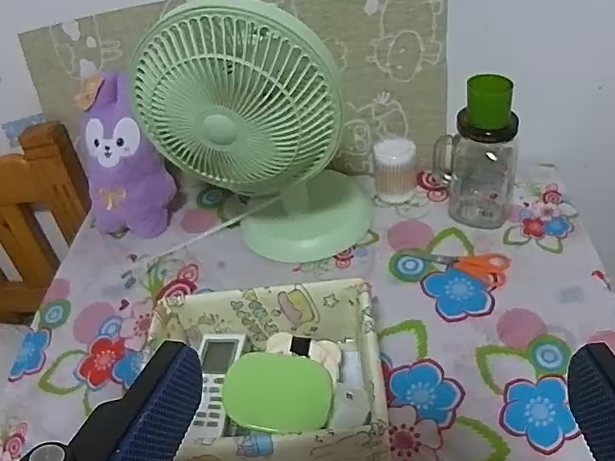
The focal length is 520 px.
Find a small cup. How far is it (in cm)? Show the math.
Position in the image: (394, 157)
Edge pixels: (394, 138), (394, 202)
Span in pixels = 202 - 138 = 64 px
Real span ≈ 8.5 cm
Depth = focal length * real span / span in pixels = 520 * 8.5 / 64 = 69.1 cm
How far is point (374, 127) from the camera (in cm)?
72.2
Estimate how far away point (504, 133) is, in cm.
56.9
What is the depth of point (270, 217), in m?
0.658
